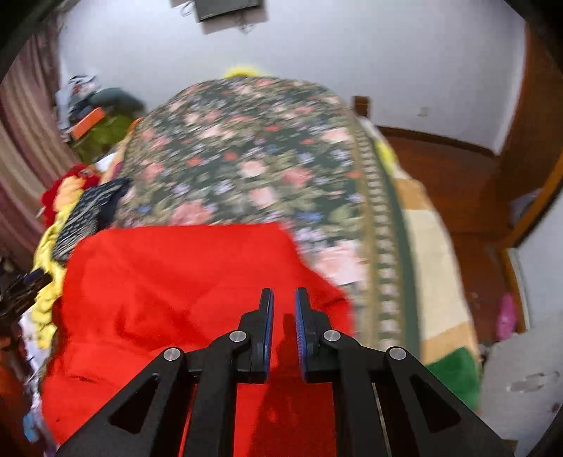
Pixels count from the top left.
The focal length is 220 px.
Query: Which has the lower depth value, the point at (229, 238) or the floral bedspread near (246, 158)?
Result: point at (229, 238)
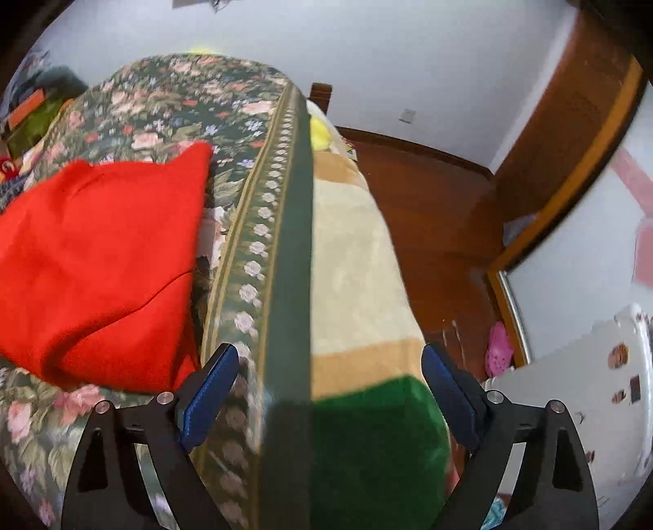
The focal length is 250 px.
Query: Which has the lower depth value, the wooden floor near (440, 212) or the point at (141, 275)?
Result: point at (141, 275)
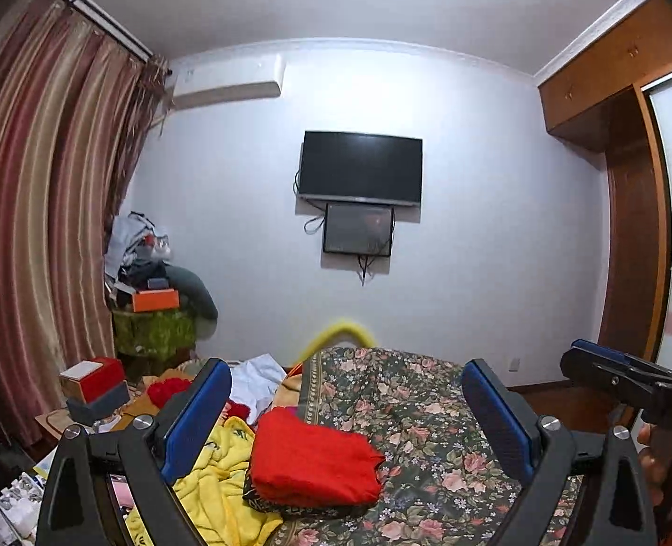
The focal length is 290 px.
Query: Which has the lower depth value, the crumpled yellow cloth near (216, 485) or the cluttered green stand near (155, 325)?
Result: crumpled yellow cloth
